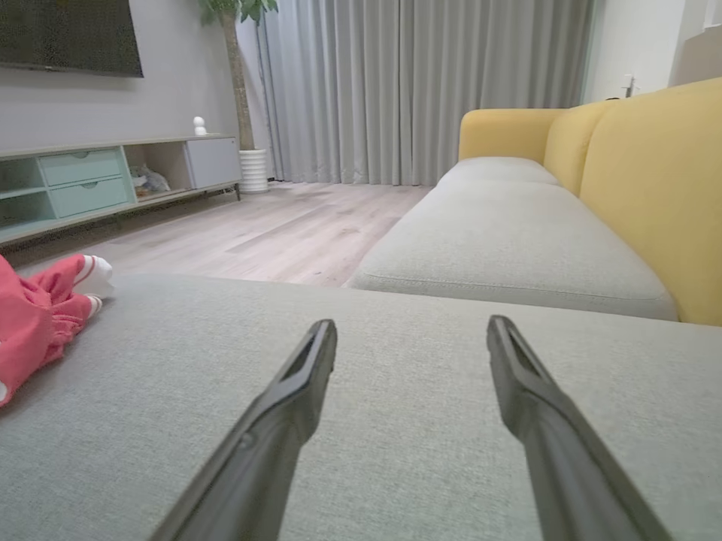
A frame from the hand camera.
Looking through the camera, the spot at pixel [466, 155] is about 2.77 metres away.
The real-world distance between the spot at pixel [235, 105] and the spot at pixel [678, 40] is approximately 3.29 metres.
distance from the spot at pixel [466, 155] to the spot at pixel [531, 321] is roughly 2.63 metres
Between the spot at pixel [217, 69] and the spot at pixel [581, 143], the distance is 3.05 metres.
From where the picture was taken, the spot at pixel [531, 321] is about 0.38 metres away.
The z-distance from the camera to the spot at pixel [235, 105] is 3.58 metres.
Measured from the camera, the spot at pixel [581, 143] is 1.45 metres away.
